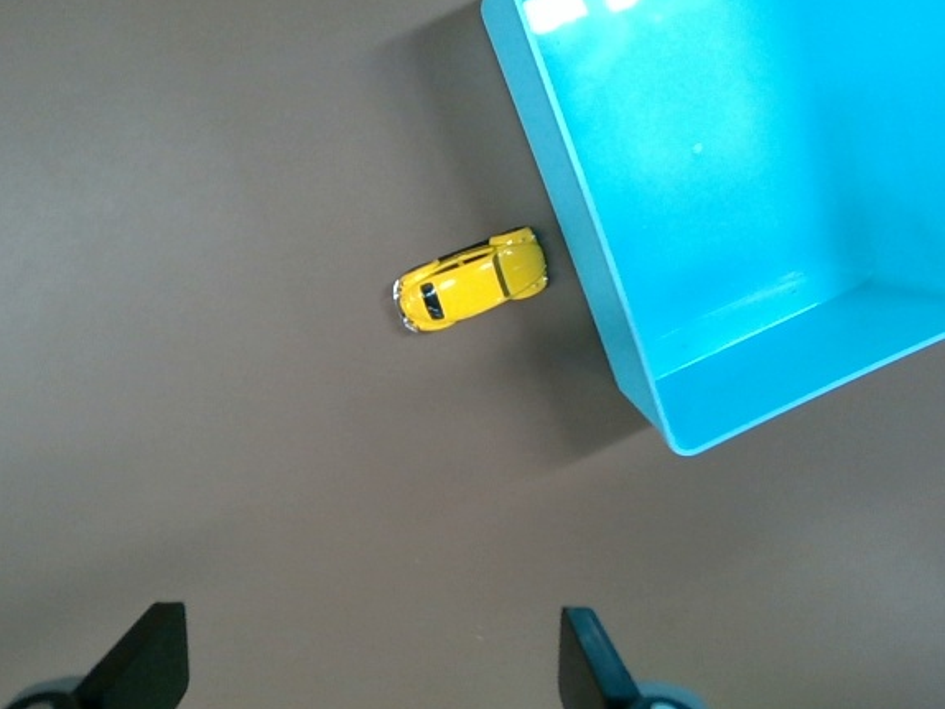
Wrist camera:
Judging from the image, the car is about 10.8 centimeters long.
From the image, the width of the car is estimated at 4.5 centimeters.
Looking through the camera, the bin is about 38.4 centimeters away.
